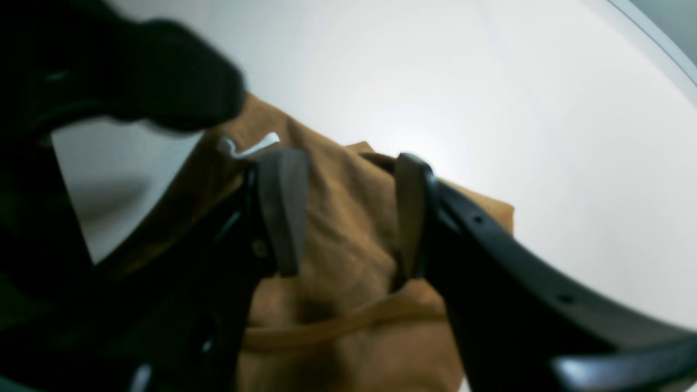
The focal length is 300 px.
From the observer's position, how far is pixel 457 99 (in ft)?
0.946

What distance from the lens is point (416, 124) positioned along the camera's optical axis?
266 mm

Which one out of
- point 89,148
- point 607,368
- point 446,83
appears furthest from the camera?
point 446,83

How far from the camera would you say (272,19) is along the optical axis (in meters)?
0.296

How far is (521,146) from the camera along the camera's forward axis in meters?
0.275

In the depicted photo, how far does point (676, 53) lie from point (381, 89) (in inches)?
17.49

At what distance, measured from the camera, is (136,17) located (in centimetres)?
26.7

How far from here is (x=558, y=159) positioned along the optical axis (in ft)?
0.900

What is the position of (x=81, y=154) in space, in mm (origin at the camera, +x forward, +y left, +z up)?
(206, 186, 29)

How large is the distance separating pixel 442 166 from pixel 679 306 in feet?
0.693

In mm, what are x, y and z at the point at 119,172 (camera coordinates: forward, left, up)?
(206, 160, 17)

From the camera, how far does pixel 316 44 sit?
29.0 cm

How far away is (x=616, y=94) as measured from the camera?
33.4 centimetres

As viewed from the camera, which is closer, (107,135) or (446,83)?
(107,135)

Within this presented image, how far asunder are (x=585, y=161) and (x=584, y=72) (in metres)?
0.137

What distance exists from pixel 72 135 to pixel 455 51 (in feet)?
1.148

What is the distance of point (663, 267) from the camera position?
24.0cm

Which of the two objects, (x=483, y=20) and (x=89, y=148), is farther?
(x=483, y=20)

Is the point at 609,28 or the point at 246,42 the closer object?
the point at 246,42

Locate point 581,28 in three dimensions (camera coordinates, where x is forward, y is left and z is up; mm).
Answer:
(386, -305, 221)

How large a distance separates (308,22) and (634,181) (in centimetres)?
35.2

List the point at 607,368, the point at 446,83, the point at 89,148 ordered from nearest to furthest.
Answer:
1. the point at 607,368
2. the point at 89,148
3. the point at 446,83

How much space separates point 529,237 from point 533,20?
306 millimetres
